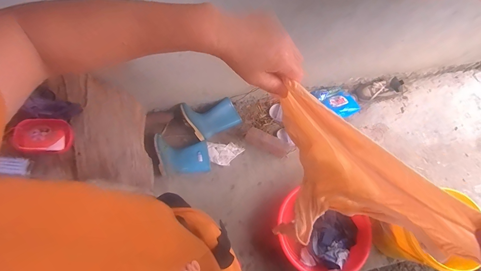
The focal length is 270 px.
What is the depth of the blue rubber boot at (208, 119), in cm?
141.9
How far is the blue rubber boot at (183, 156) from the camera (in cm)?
134.8
